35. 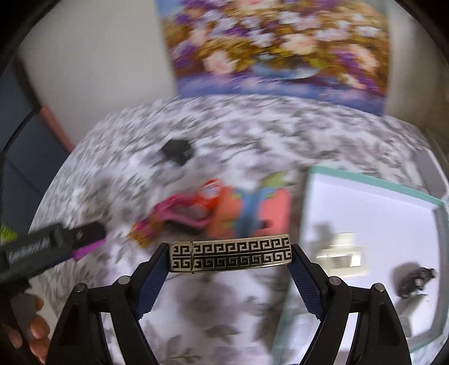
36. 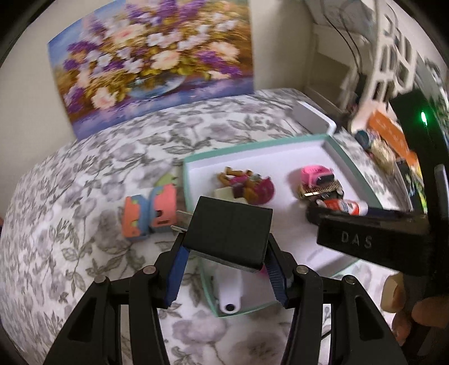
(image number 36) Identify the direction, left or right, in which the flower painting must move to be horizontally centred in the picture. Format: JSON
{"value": "right"}

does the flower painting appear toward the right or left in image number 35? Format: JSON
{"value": "right"}

